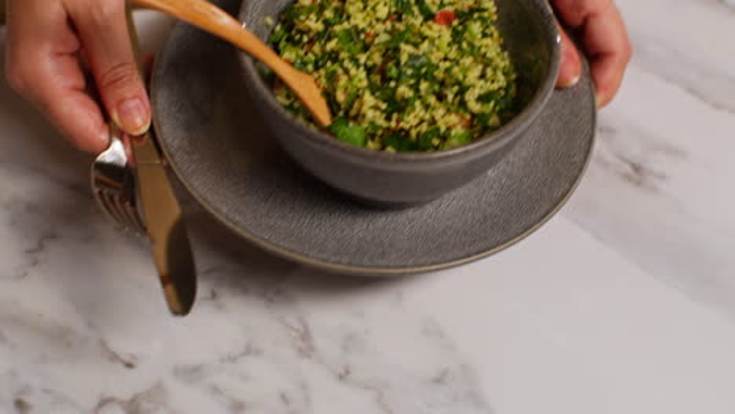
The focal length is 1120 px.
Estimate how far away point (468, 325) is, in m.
0.68
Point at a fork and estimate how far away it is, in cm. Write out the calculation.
Location: (117, 184)
Edge pixels: (110, 123), (126, 229)
Size in pixels = √((126 - 110)² + (229 - 123)²) = 107 px
Actual size ≈ 6.4 cm
Distance = focal length · actual size / size in pixels = 1120 · 6.4 / 107 = 67.0 cm
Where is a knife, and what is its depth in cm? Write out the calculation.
Location: (162, 215)
Edge pixels: (127, 8), (184, 312)
Size in pixels = √((184 - 127)² + (312 - 8)²) = 309 px
Actual size ≈ 17.7 cm
Distance = focal length · actual size / size in pixels = 1120 · 17.7 / 309 = 64.2 cm
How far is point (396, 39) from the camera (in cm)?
68.4
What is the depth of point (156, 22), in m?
0.79
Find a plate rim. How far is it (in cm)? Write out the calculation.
Location: (354, 267)
Edge pixels: (168, 167), (542, 226)
Size in pixels = √((542 - 168)² + (226 - 167)²) = 379 px
Actual size ≈ 21.1 cm
Distance = focal length · actual size / size in pixels = 1120 · 21.1 / 379 = 62.4 cm
